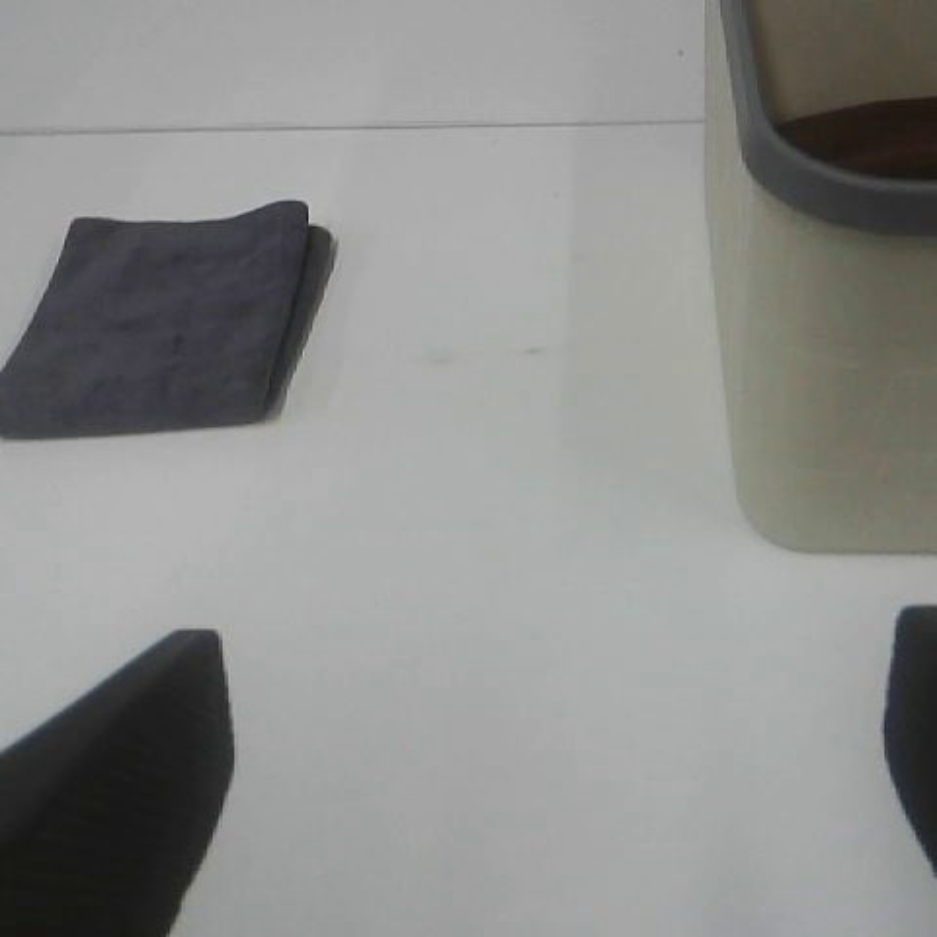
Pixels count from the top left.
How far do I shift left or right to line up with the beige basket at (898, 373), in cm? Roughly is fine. Right 13 cm.
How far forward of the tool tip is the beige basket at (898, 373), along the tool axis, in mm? About 224 mm.
